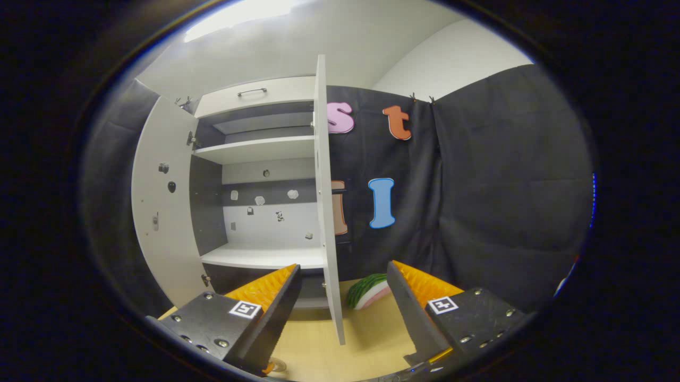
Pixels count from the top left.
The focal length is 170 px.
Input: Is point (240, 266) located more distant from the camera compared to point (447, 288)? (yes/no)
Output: yes
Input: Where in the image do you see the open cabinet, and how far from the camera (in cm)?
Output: (255, 159), 66 centimetres
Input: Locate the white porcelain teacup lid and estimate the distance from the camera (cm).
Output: white porcelain teacup lid not visible
